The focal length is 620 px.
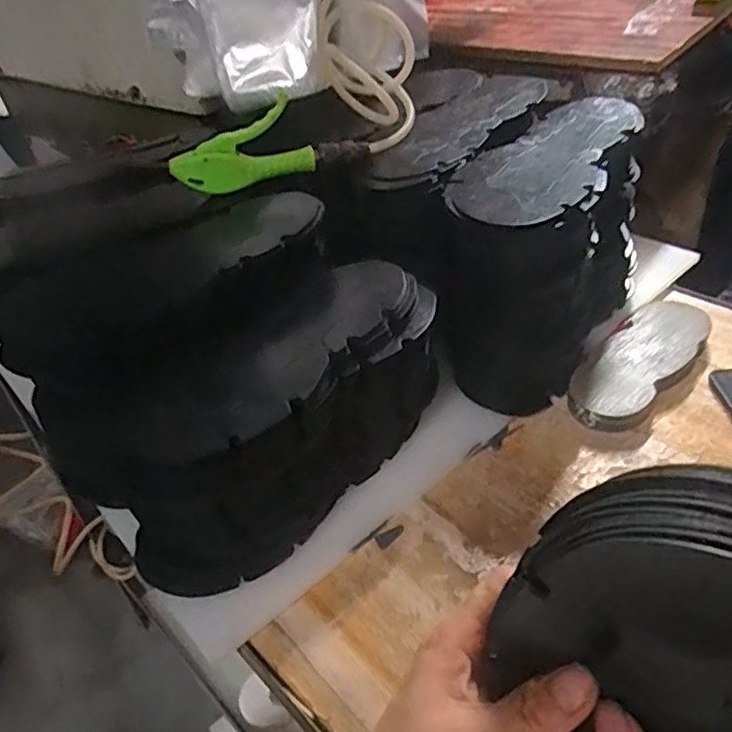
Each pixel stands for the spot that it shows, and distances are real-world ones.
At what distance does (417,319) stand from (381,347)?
0.137ft

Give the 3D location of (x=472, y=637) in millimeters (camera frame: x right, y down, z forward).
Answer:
(46, 116, 267)

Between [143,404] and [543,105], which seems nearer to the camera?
[143,404]

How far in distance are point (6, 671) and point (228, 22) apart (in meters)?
1.265

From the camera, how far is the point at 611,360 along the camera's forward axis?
607 mm

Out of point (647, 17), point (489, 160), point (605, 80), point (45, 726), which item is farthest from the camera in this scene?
point (45, 726)

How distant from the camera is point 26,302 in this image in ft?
1.633

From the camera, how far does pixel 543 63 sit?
0.783m

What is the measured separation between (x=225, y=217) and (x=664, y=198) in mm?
1716

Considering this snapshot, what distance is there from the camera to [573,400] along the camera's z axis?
0.591 m

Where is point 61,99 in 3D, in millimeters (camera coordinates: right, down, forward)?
(-571, -500, 1168)

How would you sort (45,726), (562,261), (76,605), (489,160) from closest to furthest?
(562,261) → (489,160) → (45,726) → (76,605)

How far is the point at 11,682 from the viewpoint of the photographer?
121.9cm

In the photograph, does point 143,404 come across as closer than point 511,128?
Yes

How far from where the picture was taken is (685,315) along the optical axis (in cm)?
64.5

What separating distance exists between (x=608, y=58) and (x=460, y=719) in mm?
790

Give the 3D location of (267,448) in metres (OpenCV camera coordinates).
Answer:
(-0.064, 0.054, 0.406)

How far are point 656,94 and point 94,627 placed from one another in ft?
4.372

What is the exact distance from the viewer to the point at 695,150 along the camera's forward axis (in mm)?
1762

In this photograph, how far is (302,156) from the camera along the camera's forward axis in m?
0.580

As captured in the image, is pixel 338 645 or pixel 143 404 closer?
pixel 338 645

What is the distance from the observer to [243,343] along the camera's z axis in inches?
19.59

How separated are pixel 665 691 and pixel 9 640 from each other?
55.72 inches
